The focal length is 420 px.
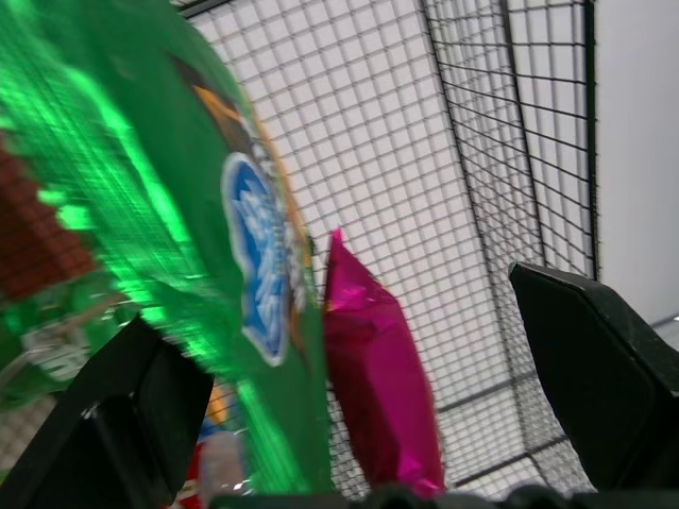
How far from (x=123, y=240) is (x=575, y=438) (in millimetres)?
90

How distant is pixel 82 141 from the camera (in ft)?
0.200

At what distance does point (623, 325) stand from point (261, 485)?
7.0cm

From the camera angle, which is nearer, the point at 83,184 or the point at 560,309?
the point at 83,184

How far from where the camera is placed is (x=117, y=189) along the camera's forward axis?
0.062 metres

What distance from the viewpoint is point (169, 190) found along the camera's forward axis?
6.7cm

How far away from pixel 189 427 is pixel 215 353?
17mm

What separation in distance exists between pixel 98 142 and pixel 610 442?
3.81 inches

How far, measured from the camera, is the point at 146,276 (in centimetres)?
6.5

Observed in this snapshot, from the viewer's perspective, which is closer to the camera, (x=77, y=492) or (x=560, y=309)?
(x=77, y=492)

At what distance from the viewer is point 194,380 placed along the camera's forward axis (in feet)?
0.253

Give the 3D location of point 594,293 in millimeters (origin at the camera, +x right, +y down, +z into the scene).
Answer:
(48, 7, 79)

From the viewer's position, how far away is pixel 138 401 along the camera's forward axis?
0.207 ft

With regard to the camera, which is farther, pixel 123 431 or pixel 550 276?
pixel 550 276

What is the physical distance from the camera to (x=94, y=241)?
0.061 meters

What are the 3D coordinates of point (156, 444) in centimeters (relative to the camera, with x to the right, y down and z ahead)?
(-3.0, 3.2, 6.9)

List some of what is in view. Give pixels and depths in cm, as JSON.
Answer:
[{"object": "bag", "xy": [158, 235], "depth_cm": 6.5}]

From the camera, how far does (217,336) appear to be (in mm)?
71
